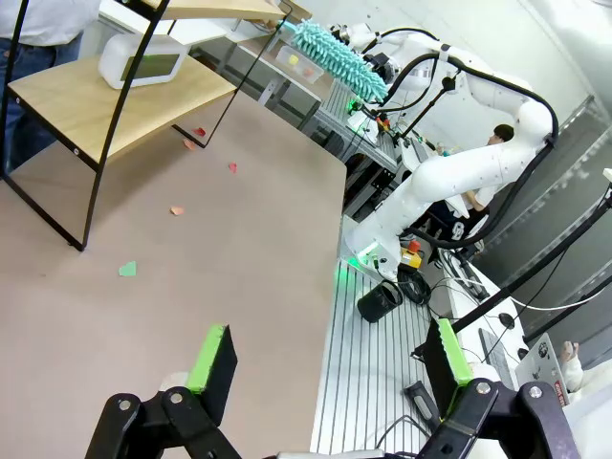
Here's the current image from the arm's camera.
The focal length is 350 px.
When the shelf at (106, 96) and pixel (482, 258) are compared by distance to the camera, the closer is the shelf at (106, 96).
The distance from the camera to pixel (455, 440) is 0.07 m.
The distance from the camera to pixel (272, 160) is 0.88 m.
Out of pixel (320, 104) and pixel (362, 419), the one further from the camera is pixel (320, 104).
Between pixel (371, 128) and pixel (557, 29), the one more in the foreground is pixel (371, 128).
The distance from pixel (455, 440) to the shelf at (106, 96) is 0.51 m.
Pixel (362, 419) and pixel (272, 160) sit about 0.67 m from each other.
